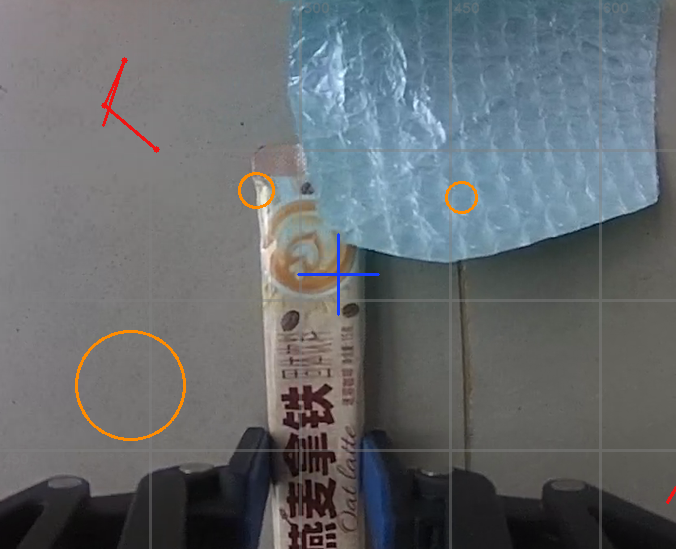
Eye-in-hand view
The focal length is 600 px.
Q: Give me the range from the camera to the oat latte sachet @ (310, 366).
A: 135mm
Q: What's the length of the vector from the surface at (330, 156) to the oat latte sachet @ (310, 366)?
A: 54mm
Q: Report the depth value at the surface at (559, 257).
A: 170mm
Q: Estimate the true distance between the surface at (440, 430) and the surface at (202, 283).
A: 82mm
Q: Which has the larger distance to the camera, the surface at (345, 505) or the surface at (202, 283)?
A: the surface at (202, 283)
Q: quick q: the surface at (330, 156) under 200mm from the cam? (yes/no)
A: yes
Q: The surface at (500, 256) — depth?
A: 169mm
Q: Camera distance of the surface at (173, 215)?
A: 161mm
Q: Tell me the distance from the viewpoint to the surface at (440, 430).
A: 168mm
